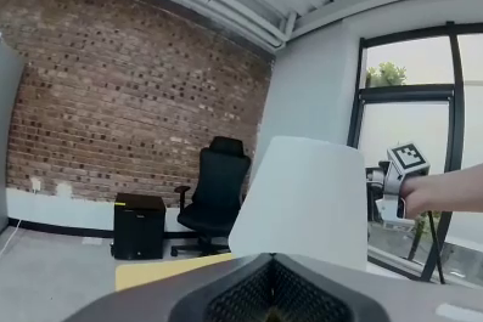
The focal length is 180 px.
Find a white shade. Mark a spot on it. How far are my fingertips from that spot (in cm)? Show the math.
Where the fingertips would meet: at (281, 246), depth ~ 11.0 cm
White shade: at (307, 202), depth ~ 20.0 cm
Ahead = object depth - fingertip depth = 20.0 - 11.0 = 9.0 cm
Right of the fingertips ~ 3.5 cm
Down from the fingertips ~ -0.9 cm
Distance = sqrt(ahead**2 + right**2 + down**2) = sqrt(9.0**2 + 3.5**2 + (-0.9)**2) = 9.7 cm
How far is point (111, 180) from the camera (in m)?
1.413
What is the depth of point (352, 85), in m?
1.663
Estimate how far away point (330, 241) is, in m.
0.190
